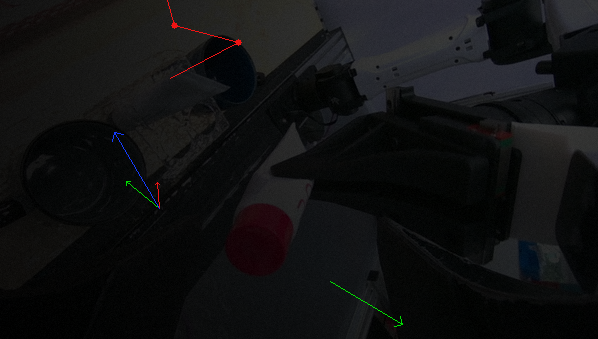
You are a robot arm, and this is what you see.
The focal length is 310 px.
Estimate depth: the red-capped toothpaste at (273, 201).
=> ~14.1 cm.
